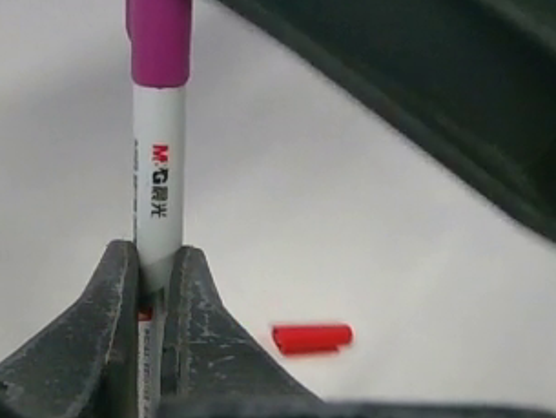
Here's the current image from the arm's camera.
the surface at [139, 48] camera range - 12 cm
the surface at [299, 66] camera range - 47 cm
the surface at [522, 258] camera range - 46 cm
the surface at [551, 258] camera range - 47 cm
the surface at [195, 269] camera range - 13 cm
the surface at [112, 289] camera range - 11 cm
